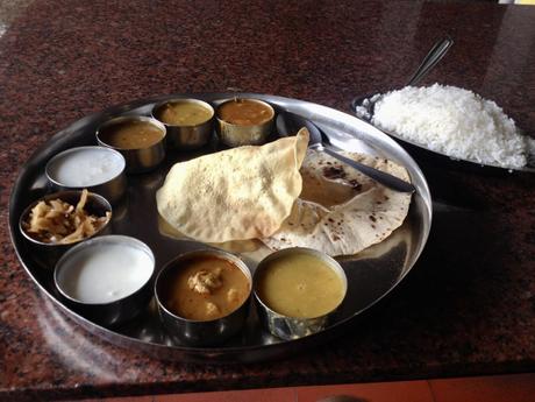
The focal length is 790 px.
Q: From this vantage point, how far off is the shredded pickle?
A) 0.391 meters
B) 0.177 meters
C) 0.581 meters
D) 0.263 meters
A: C
Q: Actual length of the metal thali tray at (163, 246), please.
A) 0.320 meters
B) 0.650 meters
A: A
Q: Along whichever side is longest, how long is the shredded pickle?
A) 0.063 meters
B) 0.123 meters
A: A
Q: What's the range from the camera to the metal thali tray at (163, 246)?
A) 1.016 meters
B) 0.214 meters
C) 0.360 meters
D) 0.604 meters
A: D
